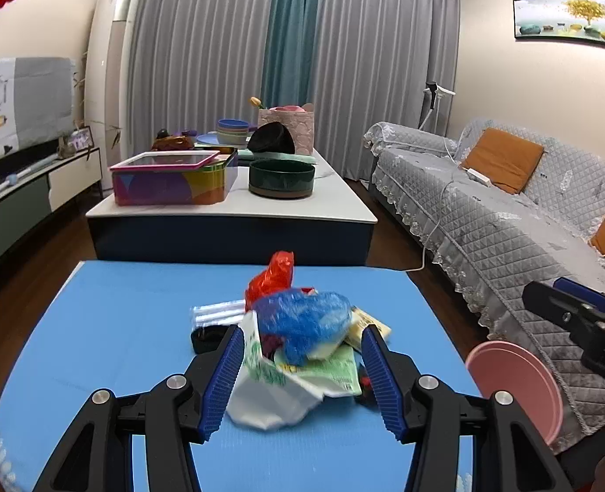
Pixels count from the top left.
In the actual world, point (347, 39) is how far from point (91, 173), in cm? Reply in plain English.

As the crow flies, point (347, 39) to point (91, 173) is 211.0 cm.

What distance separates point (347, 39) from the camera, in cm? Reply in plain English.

The camera sees point (347, 39) at a depth of 167.2 cm.

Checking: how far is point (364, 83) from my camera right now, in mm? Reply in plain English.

In camera coordinates, point (364, 83) has a depth of 1889 mm.

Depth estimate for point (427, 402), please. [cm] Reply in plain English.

The camera sees point (427, 402) at a depth of 6.3 cm.

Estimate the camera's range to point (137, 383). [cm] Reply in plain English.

Measured from the camera, point (137, 383) is 22.4 cm away.

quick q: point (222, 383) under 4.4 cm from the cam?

no

